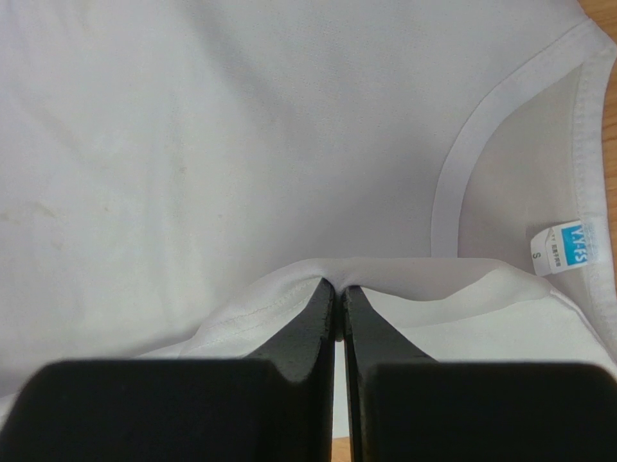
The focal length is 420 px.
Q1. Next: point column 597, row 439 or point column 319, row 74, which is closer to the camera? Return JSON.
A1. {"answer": "point column 597, row 439"}

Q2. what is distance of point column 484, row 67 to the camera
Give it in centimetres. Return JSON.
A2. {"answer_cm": 18.4}

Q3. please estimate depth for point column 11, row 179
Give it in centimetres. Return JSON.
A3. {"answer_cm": 29.6}

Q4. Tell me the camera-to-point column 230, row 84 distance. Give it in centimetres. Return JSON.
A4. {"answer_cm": 22.4}

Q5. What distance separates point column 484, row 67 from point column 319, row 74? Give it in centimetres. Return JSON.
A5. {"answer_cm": 7.9}

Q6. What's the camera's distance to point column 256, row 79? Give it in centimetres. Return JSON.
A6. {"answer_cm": 21.9}

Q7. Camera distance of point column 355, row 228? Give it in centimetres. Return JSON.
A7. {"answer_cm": 23.3}

